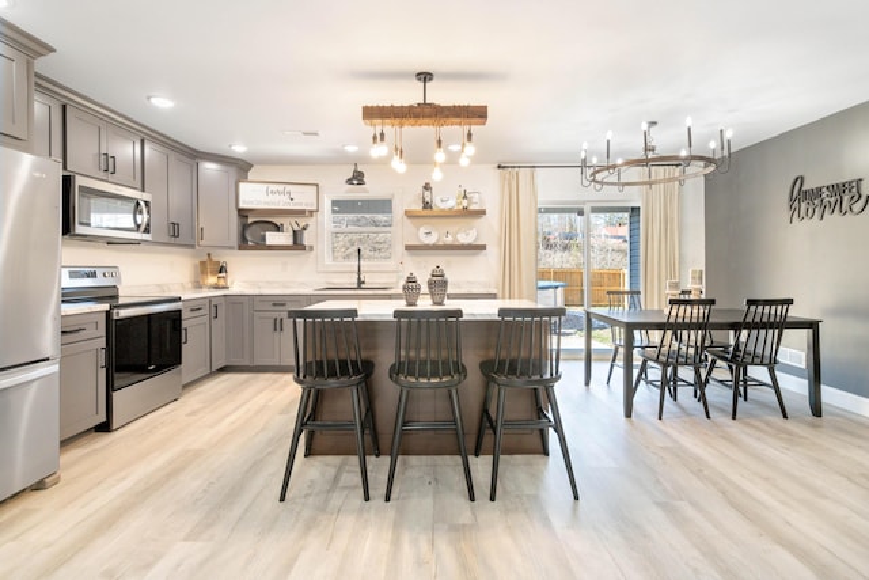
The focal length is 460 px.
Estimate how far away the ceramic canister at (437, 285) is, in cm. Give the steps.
Opposite edges: (437, 265), (437, 305)
Physical size ~ 27.3 cm
Size in pixels = 305 - 265 = 40 px
Depth = focal length * physical size / size in pixels = 460 * 27.3 / 40 = 313.9 cm
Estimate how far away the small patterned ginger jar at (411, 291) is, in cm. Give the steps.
Opposite edges: (411, 272), (411, 306)
Physical size ~ 22.8 cm
Size in pixels = 306 - 272 = 34 px
Depth = focal length * physical size / size in pixels = 460 * 22.8 / 34 = 308.5 cm
